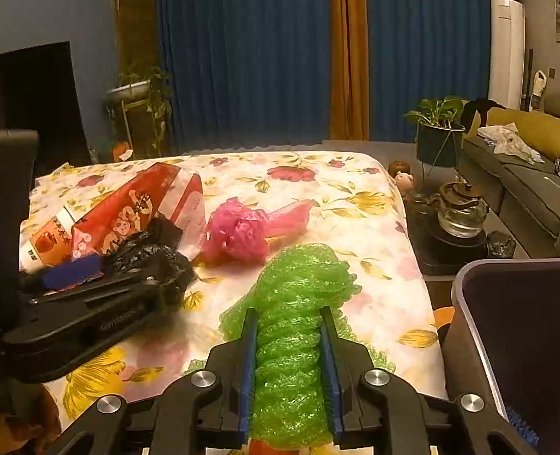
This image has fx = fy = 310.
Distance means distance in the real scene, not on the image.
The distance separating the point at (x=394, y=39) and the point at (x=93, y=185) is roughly 2.82 m.
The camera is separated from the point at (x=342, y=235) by 0.33 m.
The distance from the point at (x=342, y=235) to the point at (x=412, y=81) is 2.84 m.
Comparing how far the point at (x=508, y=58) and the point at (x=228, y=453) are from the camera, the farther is the point at (x=508, y=58).
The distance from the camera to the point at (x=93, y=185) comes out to 0.55 m.
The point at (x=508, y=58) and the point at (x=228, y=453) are 3.23 m apart.
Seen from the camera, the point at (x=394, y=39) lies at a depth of 2.37 m.
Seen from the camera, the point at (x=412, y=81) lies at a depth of 2.53 m.
